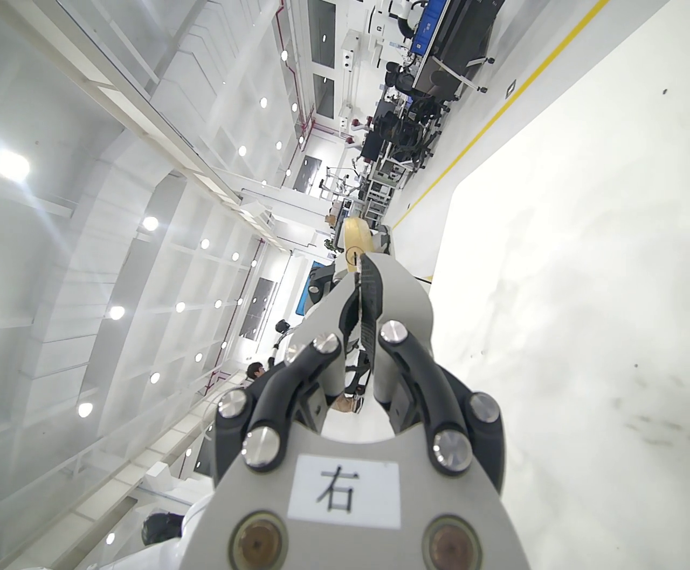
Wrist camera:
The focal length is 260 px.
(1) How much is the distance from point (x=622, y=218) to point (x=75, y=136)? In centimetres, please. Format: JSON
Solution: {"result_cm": 548.5}
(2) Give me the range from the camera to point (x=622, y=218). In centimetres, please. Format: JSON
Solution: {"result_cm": 23.0}
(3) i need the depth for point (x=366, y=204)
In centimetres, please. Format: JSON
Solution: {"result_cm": 653.7}
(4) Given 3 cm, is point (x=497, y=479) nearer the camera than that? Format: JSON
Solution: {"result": false}
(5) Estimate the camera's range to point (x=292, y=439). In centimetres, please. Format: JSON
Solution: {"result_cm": 7.0}
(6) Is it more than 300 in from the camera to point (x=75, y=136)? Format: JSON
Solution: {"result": false}
